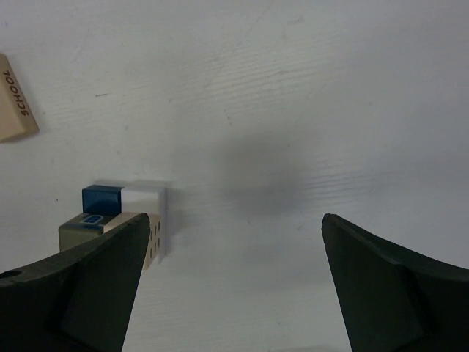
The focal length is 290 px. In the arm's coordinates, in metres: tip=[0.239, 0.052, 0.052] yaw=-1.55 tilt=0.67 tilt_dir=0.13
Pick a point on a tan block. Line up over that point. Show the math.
Tan block: at (18, 124)
Spot straight below the gripper: (246, 185)
Error right in the image ≈ -0.161 m
Error up in the image ≈ 0.045 m
Image right, in the arm's axes = (cos(yaw), sin(yaw)) = (cos(-1.55), sin(-1.55)) = (0.021, -1.000)
Image up, in the arm's axes = (-sin(yaw), cos(yaw)) = (1.000, 0.021)
Move = error right × image right + error up × image up = -0.161 × (0.021, -1.000) + 0.045 × (1.000, 0.021) = (0.042, 0.162) m
New position = tip + move = (0.239, 0.052) + (0.042, 0.162) = (0.281, 0.214) m
Distance to move = √(0.042² + 0.162²) = 0.167 m
Lined up to begin with (within 0.02 m)? 0.167 ≥ 0.02, so no
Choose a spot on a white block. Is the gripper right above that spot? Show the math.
White block: at (147, 199)
Spot straight below the gripper: (246, 185)
Error right in the image ≈ -0.071 m
Error up in the image ≈ -0.010 m
Image right, in the arm's axes = (cos(yaw), sin(yaw)) = (cos(-1.55), sin(-1.55)) = (0.021, -1.000)
Image up, in the arm's axes = (-sin(yaw), cos(yaw)) = (1.000, 0.021)
Move = error right × image right + error up × image up = -0.071 × (0.021, -1.000) + (-0.010) × (1.000, 0.021) = (-0.011, 0.071) m
New position = tip + move = (0.239, 0.052) + (-0.011, 0.071) = (0.228, 0.123) m
Distance to move = √((-0.011)² + 0.071²) = 0.072 m
Lined up (within 0.02 m)? 0.072 ≥ 0.02, so no
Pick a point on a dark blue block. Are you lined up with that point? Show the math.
Dark blue block: at (101, 199)
Spot straight below the gripper: (246, 185)
Error right in the image ≈ -0.106 m
Error up in the image ≈ -0.010 m
Image right, in the arm's axes = (cos(yaw), sin(yaw)) = (cos(-1.55), sin(-1.55)) = (0.021, -1.000)
Image up, in the arm's axes = (-sin(yaw), cos(yaw)) = (1.000, 0.021)
Move = error right × image right + error up × image up = -0.106 × (0.021, -1.000) + (-0.010) × (1.000, 0.021) = (-0.012, 0.106) m
New position = tip + move = (0.239, 0.052) + (-0.012, 0.106) = (0.227, 0.158) m
Distance to move = √((-0.012)² + 0.106²) = 0.107 m
Lined up (within 0.02 m)? 0.107 ≥ 0.02, so no
